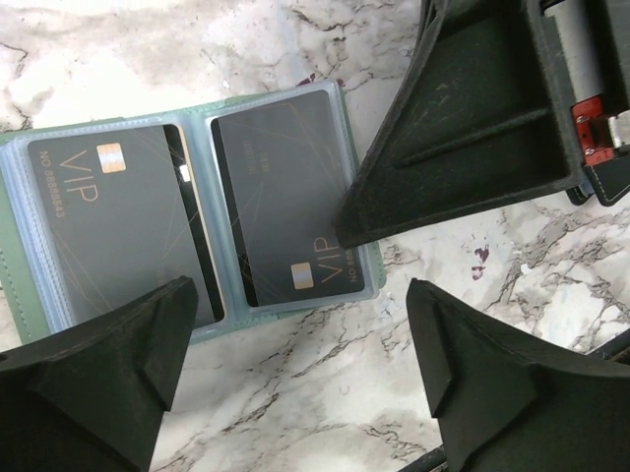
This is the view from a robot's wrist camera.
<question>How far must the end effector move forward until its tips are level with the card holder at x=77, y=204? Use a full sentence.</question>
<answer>Along the tool axis, the card holder at x=77, y=204 sits beyond the tool tip by 23 millimetres.</answer>
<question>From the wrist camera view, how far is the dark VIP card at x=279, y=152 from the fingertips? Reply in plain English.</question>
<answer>Straight-line range from the fingertips to the dark VIP card at x=279, y=152: 61 millimetres.</answer>
